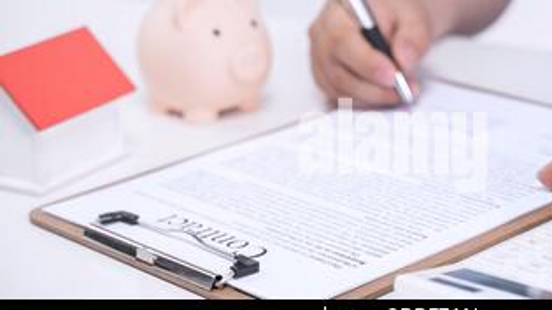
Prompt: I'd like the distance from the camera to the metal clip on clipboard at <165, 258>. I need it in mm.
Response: approx. 810 mm

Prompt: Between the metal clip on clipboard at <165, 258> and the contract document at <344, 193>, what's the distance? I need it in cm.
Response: approx. 13.3 cm

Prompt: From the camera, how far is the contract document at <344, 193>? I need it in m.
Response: approx. 0.907 m

